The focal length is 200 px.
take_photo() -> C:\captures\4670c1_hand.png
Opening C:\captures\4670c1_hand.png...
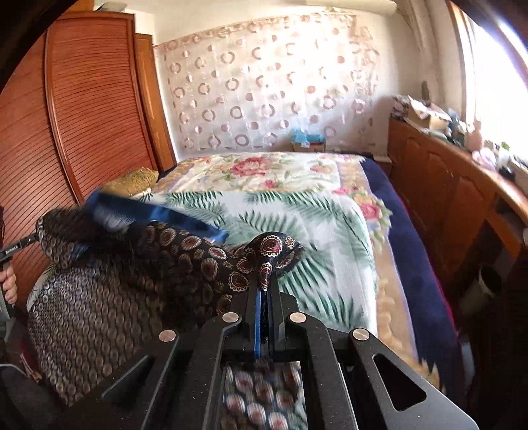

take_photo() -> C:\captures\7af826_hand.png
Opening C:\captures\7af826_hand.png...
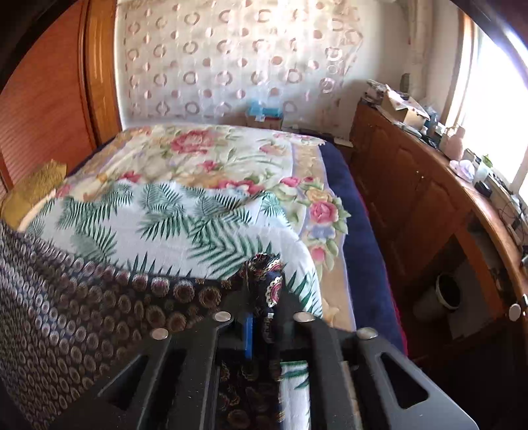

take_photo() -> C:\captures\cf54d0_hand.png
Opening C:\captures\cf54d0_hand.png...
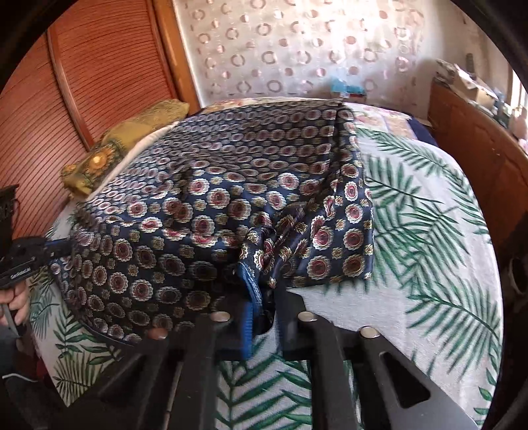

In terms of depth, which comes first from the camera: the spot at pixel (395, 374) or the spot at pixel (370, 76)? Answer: the spot at pixel (395, 374)
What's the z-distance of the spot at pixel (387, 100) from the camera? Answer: 138.4 cm
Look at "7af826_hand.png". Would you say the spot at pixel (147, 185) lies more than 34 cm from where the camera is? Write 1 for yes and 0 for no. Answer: 1
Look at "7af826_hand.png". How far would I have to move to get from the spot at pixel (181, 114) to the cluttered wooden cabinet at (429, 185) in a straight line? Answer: 208.8 cm
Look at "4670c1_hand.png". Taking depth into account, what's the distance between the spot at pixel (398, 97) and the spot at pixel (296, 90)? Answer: 99.5 cm
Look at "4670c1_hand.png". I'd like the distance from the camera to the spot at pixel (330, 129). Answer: 181.5 cm
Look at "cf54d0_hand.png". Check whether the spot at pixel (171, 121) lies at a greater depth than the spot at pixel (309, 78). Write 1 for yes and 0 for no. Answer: 0
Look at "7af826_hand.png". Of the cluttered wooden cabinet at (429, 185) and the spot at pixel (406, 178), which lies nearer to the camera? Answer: the cluttered wooden cabinet at (429, 185)
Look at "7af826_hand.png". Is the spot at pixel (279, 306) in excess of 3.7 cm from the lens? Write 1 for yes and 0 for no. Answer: 1
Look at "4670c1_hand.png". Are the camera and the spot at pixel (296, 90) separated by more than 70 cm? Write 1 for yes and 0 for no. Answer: 1
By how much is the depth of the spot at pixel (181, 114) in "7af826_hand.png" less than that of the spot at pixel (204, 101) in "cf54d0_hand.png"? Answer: 30.9 cm
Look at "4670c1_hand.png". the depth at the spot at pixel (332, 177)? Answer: 104.8 cm
